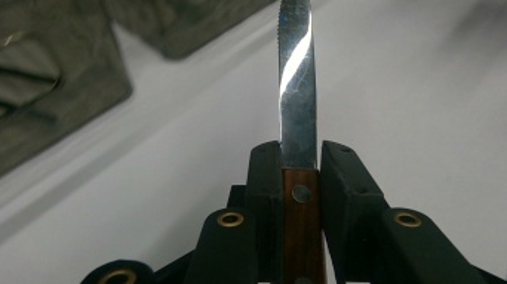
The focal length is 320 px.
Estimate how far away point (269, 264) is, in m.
0.08
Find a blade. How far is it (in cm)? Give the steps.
Location: (298, 98)
Opposite edges: (281, 70), (314, 69)
Size in the image = √((314 - 281)² + (70 - 69)²) = 33 px
True size ≈ 1.1 cm
Distance from the camera = focal length · true size / size in the image = 320 · 1.1 / 33 = 10.7 cm
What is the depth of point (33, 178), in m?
0.16
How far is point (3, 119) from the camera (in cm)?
14.2
